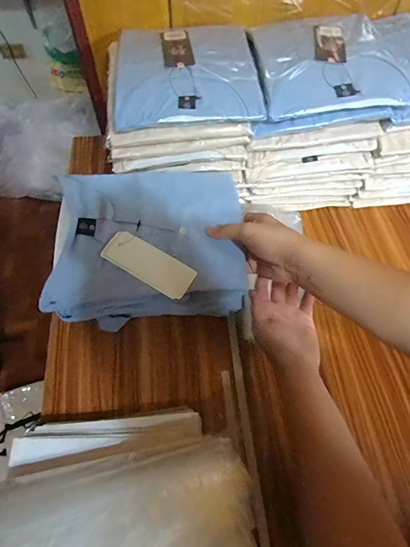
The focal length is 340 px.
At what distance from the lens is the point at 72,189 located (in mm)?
500

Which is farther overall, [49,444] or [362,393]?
[362,393]

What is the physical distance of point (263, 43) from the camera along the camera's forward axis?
1.827ft

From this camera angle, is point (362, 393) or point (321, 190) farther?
point (321, 190)

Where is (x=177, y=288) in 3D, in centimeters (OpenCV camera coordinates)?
(-3.6, 1.9, 44.2)

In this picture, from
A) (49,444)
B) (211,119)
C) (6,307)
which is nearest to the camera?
(49,444)

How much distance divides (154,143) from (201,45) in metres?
0.18

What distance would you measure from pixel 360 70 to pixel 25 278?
1.54 m

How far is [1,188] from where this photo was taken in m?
1.57

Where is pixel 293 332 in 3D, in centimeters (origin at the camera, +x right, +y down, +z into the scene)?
(12.0, 8.0, 46.8)

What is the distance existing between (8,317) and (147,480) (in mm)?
1257

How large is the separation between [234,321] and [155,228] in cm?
19.7

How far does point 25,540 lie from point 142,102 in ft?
1.71

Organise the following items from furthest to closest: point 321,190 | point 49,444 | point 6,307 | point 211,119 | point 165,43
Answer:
1. point 6,307
2. point 321,190
3. point 165,43
4. point 211,119
5. point 49,444

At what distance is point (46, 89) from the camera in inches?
68.48

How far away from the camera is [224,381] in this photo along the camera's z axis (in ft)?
1.71

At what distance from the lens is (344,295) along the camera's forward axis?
1.247 ft

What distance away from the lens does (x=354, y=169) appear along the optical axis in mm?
592

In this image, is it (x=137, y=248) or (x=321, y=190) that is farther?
(x=321, y=190)

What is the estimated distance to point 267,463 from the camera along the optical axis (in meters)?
0.47

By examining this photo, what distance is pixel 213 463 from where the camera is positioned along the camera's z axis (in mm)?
367

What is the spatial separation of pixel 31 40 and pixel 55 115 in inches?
14.64

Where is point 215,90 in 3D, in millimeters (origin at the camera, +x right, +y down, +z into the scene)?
(14, -261, 491)
